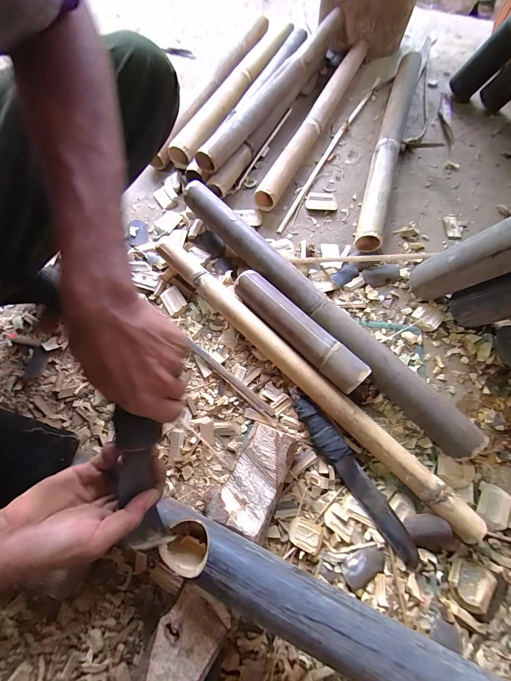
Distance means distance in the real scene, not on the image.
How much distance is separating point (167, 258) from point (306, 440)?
1.311ft

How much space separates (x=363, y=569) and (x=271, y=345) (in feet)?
1.081

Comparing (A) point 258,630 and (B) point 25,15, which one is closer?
(B) point 25,15

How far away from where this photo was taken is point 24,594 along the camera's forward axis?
1.324 feet

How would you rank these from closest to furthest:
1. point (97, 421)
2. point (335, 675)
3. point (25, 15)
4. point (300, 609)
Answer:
point (25, 15), point (300, 609), point (335, 675), point (97, 421)

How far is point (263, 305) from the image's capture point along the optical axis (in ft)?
1.646

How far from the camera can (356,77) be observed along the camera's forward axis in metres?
0.792

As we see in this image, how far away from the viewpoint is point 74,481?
0.307 m

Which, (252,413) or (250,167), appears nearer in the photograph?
(252,413)

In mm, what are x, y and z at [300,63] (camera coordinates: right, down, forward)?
(105, -645, 702)

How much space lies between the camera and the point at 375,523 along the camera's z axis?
16.45 inches

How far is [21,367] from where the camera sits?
20.67 inches

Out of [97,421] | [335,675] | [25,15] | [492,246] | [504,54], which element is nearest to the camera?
[25,15]

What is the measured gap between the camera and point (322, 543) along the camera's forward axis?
1.375 ft

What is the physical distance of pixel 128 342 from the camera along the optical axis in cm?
25.2

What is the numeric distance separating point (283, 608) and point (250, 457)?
6.31 inches

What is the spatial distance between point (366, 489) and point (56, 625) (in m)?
0.445

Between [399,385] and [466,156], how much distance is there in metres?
0.614

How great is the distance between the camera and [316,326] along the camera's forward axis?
1.579 ft

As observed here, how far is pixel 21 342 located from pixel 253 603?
1.789ft

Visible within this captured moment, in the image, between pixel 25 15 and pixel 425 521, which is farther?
pixel 425 521

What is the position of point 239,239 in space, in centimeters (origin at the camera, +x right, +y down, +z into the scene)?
(-2.9, -18.5, 55.5)

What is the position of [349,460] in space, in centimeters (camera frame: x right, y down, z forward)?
(13.9, 17.8, 44.7)
